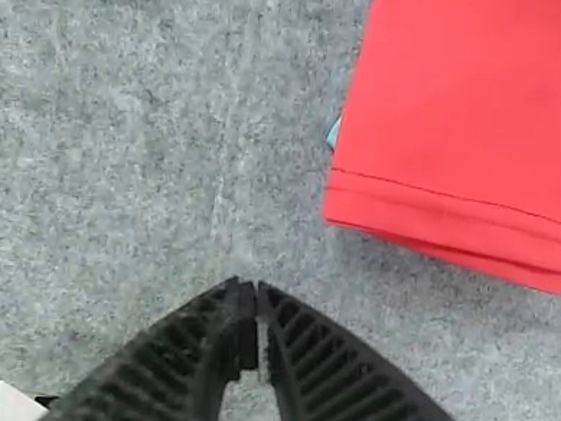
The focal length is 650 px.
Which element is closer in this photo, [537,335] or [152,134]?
[152,134]

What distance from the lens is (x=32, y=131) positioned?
24.9 cm

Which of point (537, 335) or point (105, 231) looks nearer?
point (105, 231)

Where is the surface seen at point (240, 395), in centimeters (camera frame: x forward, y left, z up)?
(28.3, 1.7, -8.0)

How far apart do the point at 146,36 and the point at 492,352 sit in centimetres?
21.6

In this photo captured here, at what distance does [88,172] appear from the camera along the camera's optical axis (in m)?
0.256

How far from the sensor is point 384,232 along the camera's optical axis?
0.232 meters

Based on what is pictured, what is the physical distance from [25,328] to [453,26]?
195mm

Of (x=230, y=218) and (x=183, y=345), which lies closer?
(x=183, y=345)

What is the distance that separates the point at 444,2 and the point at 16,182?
0.557 ft

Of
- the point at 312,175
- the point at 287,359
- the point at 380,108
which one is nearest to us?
the point at 287,359

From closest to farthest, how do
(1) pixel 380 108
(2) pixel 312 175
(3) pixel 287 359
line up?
(3) pixel 287 359, (1) pixel 380 108, (2) pixel 312 175

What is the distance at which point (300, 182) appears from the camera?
28.0cm

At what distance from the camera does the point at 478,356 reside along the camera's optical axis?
0.315 metres

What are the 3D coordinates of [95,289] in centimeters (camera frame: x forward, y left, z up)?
(26.1, 7.3, -3.1)

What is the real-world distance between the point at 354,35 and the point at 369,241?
9.0 centimetres

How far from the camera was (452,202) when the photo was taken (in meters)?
0.231

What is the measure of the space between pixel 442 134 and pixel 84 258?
0.474ft

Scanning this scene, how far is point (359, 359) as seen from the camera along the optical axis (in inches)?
4.28

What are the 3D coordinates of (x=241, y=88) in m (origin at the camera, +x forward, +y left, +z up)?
(0.268, 0.016, 0.050)

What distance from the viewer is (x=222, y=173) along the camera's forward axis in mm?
270

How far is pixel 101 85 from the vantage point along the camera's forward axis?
25.3 cm

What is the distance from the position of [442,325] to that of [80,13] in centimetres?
20.7
